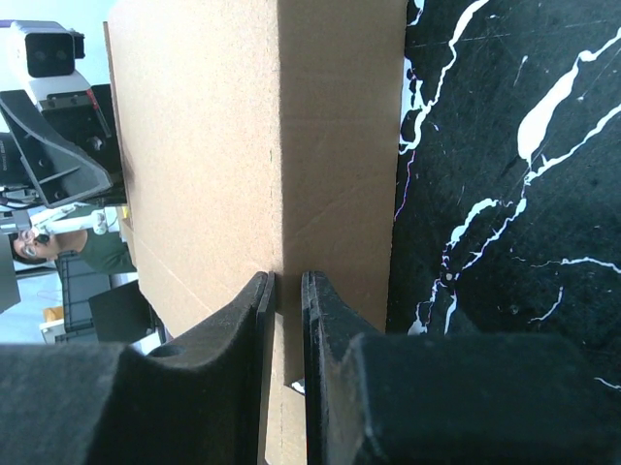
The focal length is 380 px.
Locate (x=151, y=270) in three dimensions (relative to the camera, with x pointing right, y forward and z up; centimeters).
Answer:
(-13.9, 33.2, -3.0)

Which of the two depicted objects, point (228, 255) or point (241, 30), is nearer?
point (241, 30)

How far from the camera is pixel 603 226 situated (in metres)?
0.100

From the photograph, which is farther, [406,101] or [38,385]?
[406,101]

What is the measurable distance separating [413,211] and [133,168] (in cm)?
25.6

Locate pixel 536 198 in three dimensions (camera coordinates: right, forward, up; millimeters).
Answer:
(68, 115, 11)

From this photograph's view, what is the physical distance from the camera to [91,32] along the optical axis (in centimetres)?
69.4

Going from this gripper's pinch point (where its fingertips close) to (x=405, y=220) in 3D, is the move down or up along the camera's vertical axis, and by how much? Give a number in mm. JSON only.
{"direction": "up", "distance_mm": 24}

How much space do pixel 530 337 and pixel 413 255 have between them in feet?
0.438

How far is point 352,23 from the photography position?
13.2 centimetres

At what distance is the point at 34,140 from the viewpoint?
1.045 feet

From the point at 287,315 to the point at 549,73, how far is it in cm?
11.5

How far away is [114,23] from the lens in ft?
0.949

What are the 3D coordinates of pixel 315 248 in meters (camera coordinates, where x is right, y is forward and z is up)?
(0.002, 0.146, -0.005)

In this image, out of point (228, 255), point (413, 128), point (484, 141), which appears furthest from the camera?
point (228, 255)

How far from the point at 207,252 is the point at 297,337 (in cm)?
8.1

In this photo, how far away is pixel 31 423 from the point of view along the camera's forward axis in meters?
0.029

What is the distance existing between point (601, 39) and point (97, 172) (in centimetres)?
31.8

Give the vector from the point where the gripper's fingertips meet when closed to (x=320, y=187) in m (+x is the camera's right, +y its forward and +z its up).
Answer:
(0.012, -0.009, 0.035)

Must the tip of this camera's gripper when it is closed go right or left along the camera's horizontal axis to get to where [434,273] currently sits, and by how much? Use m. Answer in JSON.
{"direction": "right", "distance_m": 0.058}

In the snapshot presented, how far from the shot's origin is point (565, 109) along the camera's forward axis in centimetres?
10.4

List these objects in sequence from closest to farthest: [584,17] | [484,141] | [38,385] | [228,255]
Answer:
[38,385]
[584,17]
[484,141]
[228,255]

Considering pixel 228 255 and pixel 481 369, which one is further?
pixel 228 255

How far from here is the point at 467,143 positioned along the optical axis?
13.3 cm

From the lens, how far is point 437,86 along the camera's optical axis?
141 mm

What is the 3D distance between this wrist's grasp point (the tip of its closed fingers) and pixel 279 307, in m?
0.012

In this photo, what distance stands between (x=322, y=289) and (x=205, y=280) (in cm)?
11.9
